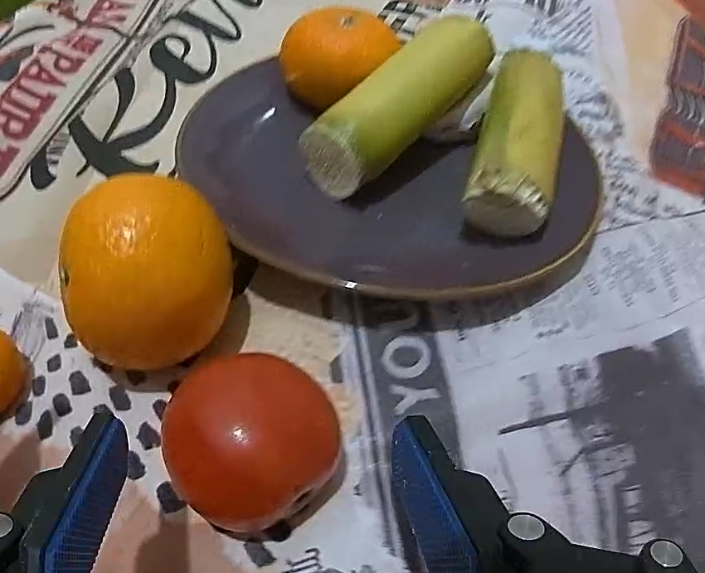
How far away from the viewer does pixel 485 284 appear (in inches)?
6.63

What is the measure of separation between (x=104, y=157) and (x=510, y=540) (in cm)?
25.0

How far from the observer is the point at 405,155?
0.772 feet

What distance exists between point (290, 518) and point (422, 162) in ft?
0.54

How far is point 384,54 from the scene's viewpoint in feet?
0.76

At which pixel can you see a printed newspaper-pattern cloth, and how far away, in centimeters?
(687,372), 16.8 centimeters

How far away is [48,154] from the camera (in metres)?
0.25

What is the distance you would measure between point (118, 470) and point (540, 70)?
9.15 inches

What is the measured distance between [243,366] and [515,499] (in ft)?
0.30

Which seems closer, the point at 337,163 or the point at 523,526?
the point at 523,526

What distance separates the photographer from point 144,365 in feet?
0.50

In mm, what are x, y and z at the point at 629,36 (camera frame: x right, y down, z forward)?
(220, -186, 318)

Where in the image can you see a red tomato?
(250, 439)

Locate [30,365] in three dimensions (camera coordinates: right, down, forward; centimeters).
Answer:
(-12.4, 3.1, 16.9)

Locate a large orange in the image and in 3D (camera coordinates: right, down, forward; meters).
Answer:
[147, 269], at (-0.058, -0.005, 0.139)

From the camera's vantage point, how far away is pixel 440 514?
87mm

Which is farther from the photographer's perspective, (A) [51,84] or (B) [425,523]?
(A) [51,84]

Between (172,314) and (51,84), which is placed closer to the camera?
(172,314)

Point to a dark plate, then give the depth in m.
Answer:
(264, 158), 0.229 m

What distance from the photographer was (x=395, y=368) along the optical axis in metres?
0.17

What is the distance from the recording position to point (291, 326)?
0.591 feet
